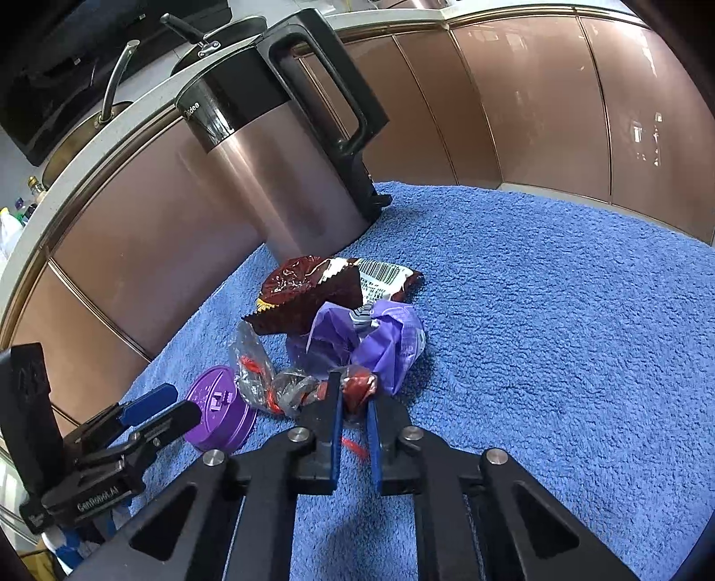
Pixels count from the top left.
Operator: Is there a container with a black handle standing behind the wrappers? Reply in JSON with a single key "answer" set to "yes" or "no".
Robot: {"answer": "yes"}
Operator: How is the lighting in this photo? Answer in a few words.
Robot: Bright and fairly even
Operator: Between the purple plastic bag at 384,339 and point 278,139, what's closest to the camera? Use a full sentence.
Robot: From the camera's viewpoint, the closer of the purple plastic bag at 384,339 and point 278,139 is the purple plastic bag at 384,339.
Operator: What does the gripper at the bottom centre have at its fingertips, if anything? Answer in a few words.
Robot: A crumpled clear and red wrapper
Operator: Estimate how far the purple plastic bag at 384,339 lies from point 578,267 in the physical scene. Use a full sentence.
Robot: The segment joining point 578,267 and the purple plastic bag at 384,339 has a length of 14.1 cm.
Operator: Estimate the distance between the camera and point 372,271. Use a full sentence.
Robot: In camera coordinates, point 372,271 has a depth of 18.8 cm.
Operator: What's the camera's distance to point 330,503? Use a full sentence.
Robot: The picture puts point 330,503 at a depth of 11.5 cm.
